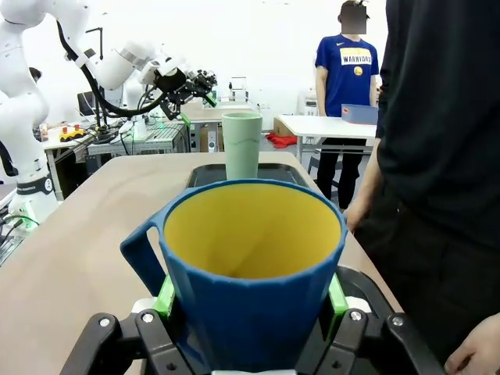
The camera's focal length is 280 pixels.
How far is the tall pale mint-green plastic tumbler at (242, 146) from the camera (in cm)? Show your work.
Real size ≈ 7.2 cm
Edges: (224, 146), (258, 146)
Size in pixels = 258 − 224 = 34 px
Distance from the camera = focal length × real size / size in pixels = 280 × 7.2 / 34 = 59.3 cm
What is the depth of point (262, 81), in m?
4.231
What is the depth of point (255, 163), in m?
0.607
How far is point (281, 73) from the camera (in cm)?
423.5
